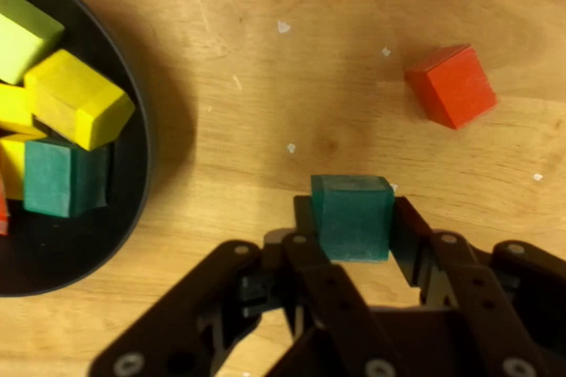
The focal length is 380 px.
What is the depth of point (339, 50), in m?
0.231
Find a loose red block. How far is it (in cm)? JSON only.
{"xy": [454, 90], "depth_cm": 20.0}
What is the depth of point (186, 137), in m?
0.246
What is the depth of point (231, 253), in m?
0.115
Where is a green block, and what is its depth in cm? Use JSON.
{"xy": [353, 225], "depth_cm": 15.9}
